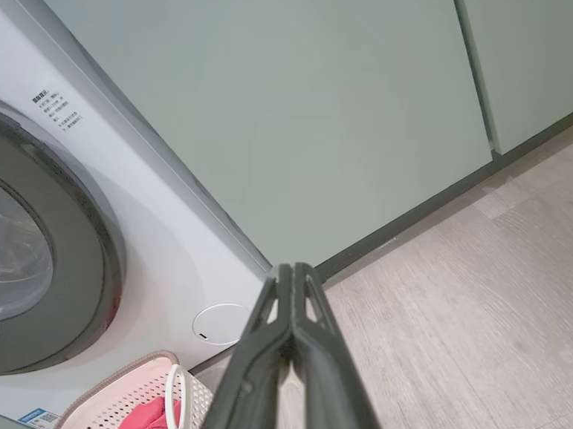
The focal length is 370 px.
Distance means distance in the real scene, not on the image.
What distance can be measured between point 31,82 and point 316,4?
1.138ft

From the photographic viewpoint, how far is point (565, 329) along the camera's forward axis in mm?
456

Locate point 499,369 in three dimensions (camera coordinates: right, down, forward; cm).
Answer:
(28.5, 20.7, 46.3)

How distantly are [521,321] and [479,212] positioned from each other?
24.3 cm

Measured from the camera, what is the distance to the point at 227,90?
0.49 m

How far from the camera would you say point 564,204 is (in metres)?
0.60

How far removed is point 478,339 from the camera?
508mm

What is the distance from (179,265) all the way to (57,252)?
17.3cm

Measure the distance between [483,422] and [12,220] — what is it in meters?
0.70

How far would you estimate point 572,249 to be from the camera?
533 mm

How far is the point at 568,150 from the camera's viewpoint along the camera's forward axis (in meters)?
0.68

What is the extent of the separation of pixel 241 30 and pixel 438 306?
496 millimetres

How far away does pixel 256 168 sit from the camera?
55.0cm

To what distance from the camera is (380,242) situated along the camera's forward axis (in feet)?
2.32

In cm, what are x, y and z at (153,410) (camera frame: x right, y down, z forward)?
(-22.7, 33.5, 59.4)

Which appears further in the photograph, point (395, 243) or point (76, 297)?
point (395, 243)

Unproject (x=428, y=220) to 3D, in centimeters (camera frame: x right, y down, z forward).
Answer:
(28.7, 1.4, 73.3)

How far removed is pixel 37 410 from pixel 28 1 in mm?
750

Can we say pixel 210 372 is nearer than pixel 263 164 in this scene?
No

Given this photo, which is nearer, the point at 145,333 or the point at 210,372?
the point at 145,333

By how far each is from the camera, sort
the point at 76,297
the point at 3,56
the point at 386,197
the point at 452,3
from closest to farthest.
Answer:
the point at 3,56, the point at 452,3, the point at 76,297, the point at 386,197

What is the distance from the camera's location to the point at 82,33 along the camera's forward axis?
0.43 metres

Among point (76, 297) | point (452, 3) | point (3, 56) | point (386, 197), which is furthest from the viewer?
point (386, 197)
